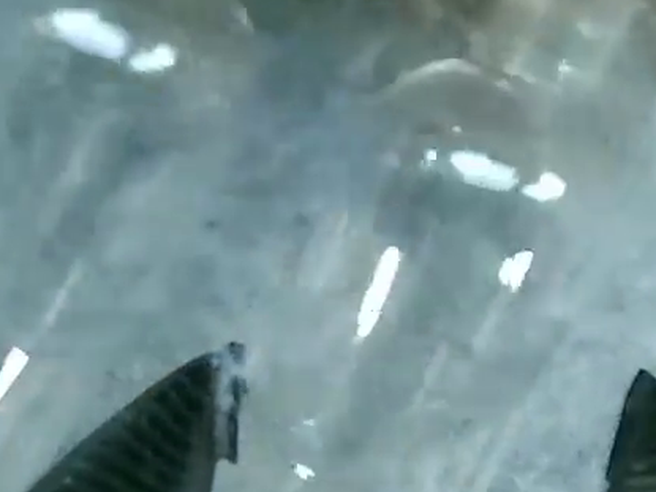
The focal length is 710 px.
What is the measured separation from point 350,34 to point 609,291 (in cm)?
6.7

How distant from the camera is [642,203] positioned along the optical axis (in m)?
0.127

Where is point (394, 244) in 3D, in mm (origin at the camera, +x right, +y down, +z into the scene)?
(12, 0, 131)

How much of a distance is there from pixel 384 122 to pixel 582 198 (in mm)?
38

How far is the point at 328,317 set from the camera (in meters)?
0.137

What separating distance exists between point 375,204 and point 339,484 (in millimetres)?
63

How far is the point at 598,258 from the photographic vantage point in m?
0.131

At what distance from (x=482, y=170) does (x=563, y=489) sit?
0.072m

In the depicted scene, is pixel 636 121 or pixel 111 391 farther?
pixel 111 391

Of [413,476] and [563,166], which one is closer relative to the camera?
[563,166]

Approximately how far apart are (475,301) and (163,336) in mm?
60

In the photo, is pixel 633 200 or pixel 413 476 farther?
pixel 413 476

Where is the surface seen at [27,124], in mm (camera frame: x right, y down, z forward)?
(-53, -21, 124)

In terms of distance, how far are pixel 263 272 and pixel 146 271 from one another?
22 mm

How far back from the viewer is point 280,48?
11.8 cm

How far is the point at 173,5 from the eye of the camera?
11.6 cm

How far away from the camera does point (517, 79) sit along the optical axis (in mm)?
120

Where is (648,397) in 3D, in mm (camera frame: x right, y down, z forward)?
(47, 22, 106)

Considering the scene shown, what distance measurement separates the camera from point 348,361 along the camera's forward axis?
0.461 feet

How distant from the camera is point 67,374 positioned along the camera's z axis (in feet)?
0.469

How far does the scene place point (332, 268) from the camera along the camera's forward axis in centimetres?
13.3
